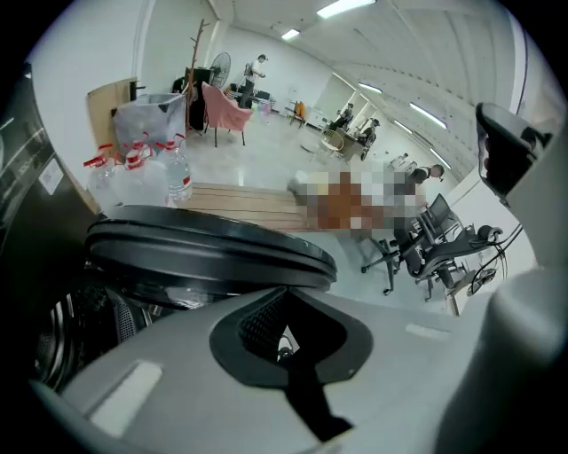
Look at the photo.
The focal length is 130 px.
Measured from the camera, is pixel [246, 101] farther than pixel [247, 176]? yes
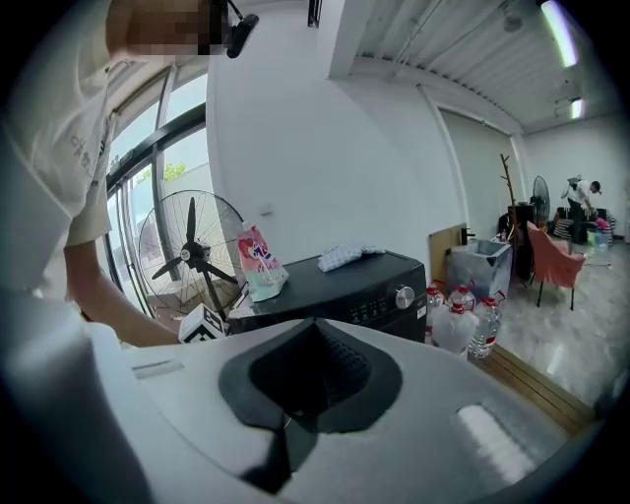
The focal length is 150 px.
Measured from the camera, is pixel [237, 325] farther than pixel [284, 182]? no
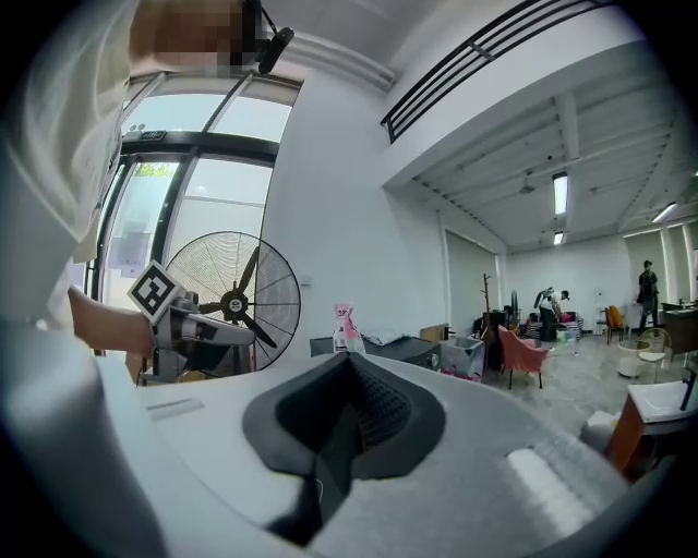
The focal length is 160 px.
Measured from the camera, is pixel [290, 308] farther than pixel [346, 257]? no
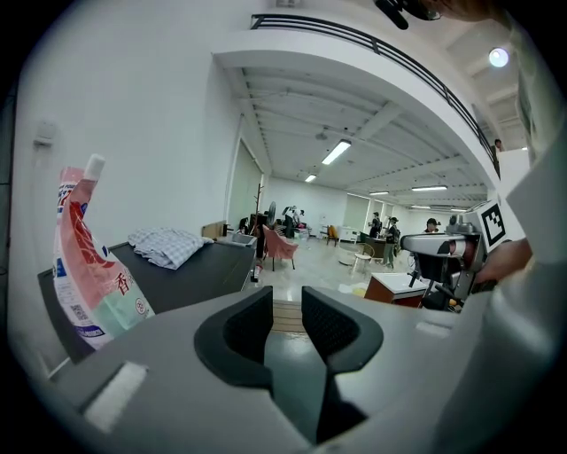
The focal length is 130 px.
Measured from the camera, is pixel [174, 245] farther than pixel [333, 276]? no
